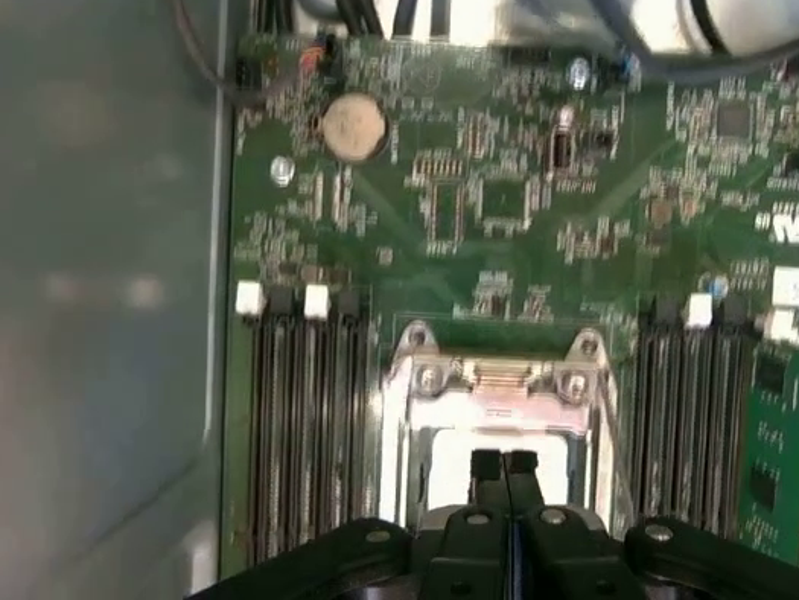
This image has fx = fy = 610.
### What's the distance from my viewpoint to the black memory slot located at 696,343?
About 19.2 cm

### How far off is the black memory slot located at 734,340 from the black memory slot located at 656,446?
About 4.2 cm

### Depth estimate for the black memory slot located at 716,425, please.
About 19.4 cm

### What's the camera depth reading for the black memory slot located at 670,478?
About 19.5 cm

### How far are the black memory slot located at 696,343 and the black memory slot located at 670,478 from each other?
About 4.5 cm

